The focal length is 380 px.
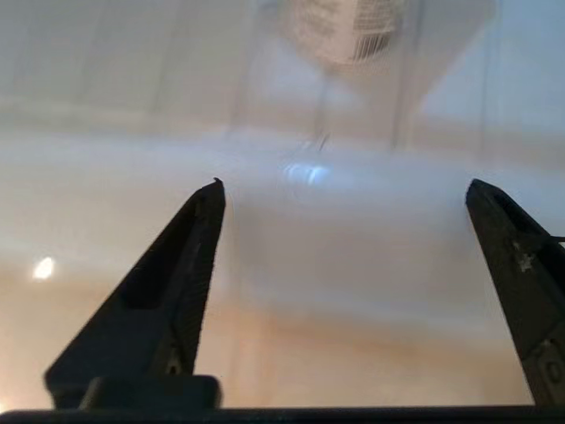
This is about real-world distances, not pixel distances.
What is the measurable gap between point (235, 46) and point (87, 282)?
109 millimetres

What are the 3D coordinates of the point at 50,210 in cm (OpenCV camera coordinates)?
(-8.7, -0.1, 15.4)

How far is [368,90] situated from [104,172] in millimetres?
107

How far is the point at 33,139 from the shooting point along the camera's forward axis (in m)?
0.162

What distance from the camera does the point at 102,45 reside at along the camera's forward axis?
16.9 centimetres

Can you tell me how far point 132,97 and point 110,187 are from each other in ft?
0.124

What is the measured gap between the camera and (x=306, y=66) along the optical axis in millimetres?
156

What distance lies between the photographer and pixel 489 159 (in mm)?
140

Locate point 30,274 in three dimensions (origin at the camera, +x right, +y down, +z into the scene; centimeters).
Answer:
(-9.3, 2.3, 15.1)

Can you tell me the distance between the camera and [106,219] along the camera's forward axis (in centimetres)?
14.9

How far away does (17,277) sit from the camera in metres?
0.152

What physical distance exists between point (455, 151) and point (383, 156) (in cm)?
2.8

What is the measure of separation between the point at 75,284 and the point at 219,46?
109mm

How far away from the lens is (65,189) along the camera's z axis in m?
0.155

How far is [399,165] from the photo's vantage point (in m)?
0.140

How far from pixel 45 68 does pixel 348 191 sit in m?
0.136

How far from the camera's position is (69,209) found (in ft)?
0.500

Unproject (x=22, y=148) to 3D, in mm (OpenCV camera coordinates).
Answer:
(-102, -25, 161)
